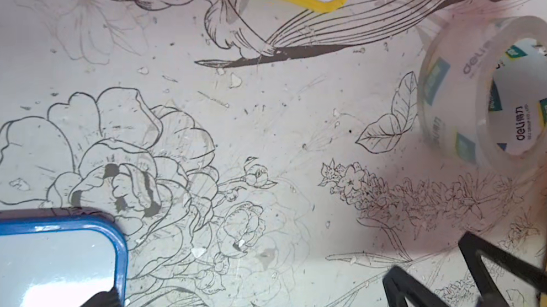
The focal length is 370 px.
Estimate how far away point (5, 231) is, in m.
0.164
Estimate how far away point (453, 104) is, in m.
0.253
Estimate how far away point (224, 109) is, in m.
0.207
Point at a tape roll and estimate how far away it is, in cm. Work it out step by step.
Position in the image: (490, 76)
Edge pixels: (484, 167), (496, 20)
Size in the image = √((496 - 484)² + (167 - 20)²) = 147 px
True size ≈ 9.3 cm
Depth = focal length × true size / size in the image = 370 × 9.3 / 147 = 23.4 cm
